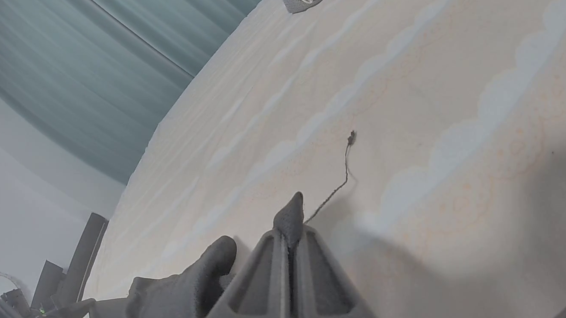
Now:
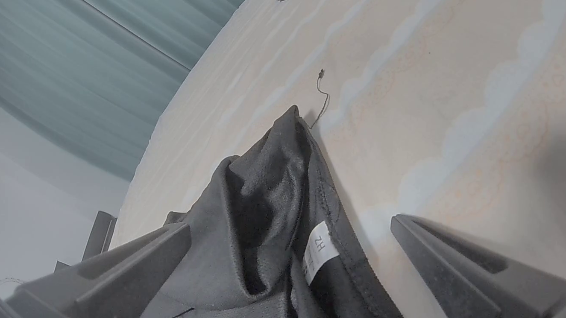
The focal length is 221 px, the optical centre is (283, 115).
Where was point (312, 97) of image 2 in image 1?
[339, 178]
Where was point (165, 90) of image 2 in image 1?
[167, 96]
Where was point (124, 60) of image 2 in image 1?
[127, 62]
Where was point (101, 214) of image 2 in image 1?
[94, 216]
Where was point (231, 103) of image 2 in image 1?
[225, 140]
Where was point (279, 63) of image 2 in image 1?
[289, 101]
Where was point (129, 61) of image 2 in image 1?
[132, 63]
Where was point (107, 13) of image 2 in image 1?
[112, 13]
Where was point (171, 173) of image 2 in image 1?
[157, 204]
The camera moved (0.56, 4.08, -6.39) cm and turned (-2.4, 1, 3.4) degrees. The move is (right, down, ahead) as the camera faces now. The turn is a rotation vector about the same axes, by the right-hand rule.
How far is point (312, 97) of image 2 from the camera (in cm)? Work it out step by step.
Match in image 1: (339, 178)
Lens distortion: small
Corrected for the turn = (339, 178) rotated by (2.4, -1, -3.4) degrees = (338, 165)
Parallax in y = 165 - 97 = 68 px
Pixels from centre = 165 - 115 = 50 px
Depth = (focal length · move down - pixels from centre · move ahead) / parallax = (221 · 4.08 - 50 · (-6.39)) / 68 = (901.68 - (-319.5)) / 68 = 1221.18 / 68 = 18.0 cm
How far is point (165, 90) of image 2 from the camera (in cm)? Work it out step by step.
Match in image 1: (167, 96)
Lens distortion: too large to triangulate
Estimated depth ≈ 167.8 cm
